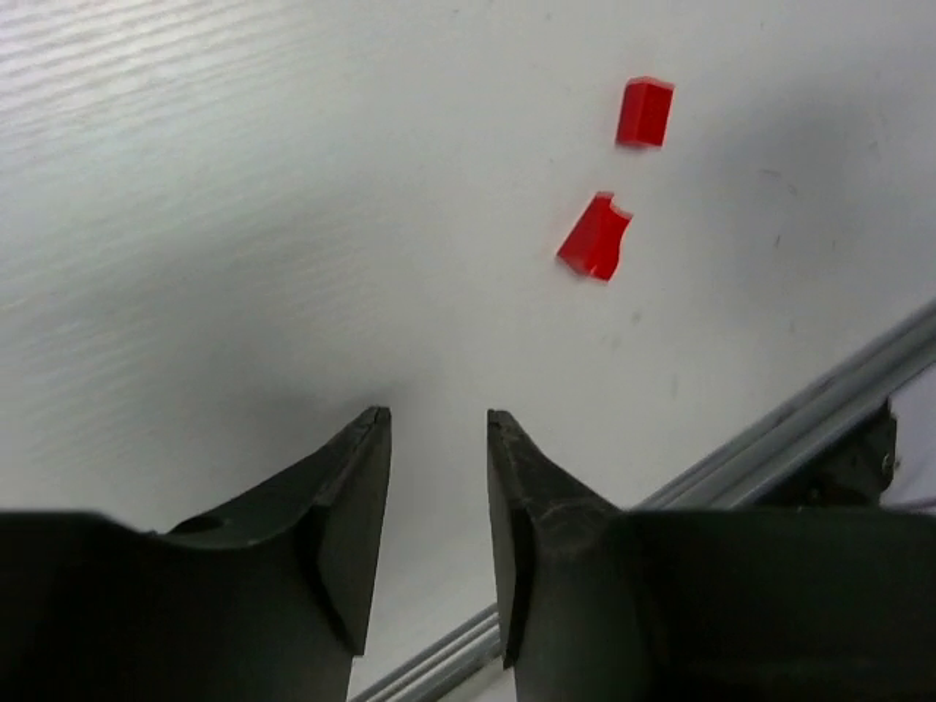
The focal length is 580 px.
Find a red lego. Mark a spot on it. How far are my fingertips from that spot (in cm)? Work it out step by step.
Where the fingertips would meet: pixel (436, 421), depth ≈ 14.9 cm
Red lego: pixel (590, 252), depth ≈ 23.3 cm
Ahead = object depth - fingertip depth = 23.3 - 14.9 = 8.4 cm
Right of the fingertips ≈ 5.9 cm
Down from the fingertips ≈ -5.9 cm
Straight-line distance = sqrt(ahead^2 + right^2 + down^2) = sqrt(8.4^2 + 5.9^2 + (-5.9)^2) = 11.8 cm
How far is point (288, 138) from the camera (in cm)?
17.9
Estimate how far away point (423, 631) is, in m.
0.265
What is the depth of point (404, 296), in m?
0.213
